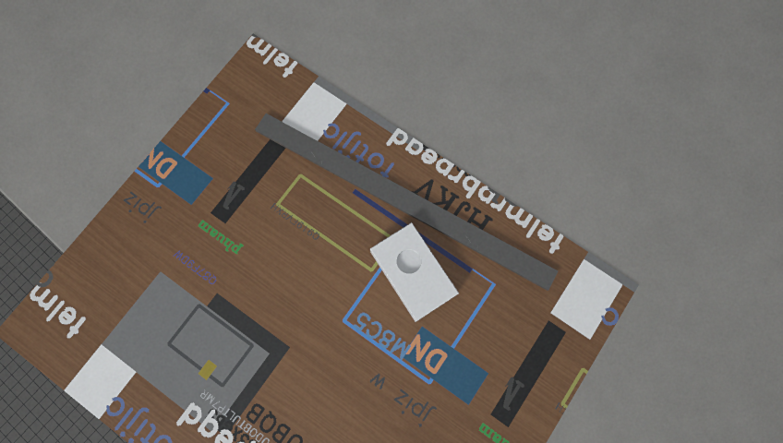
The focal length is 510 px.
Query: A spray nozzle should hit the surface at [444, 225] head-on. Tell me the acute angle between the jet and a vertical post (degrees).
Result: 1 deg
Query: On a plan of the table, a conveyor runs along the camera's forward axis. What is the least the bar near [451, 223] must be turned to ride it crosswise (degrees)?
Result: 29 deg
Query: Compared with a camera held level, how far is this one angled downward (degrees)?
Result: 77 deg
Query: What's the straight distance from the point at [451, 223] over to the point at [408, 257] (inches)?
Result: 2 inches
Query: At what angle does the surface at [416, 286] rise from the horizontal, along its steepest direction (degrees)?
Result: 0 deg
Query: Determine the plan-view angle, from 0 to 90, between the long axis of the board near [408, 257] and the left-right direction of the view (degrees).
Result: 57 deg
